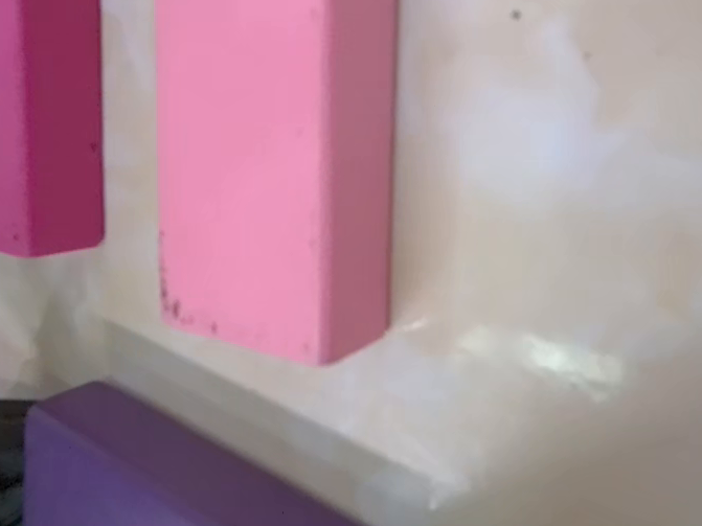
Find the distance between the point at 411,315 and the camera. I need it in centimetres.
9.4 centimetres.
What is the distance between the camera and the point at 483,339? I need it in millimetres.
89 millimetres.
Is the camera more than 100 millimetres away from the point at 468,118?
No.
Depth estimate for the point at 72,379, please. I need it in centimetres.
14.1 centimetres.
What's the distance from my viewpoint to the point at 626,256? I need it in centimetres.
7.7 centimetres.
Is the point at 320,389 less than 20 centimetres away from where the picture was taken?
Yes.
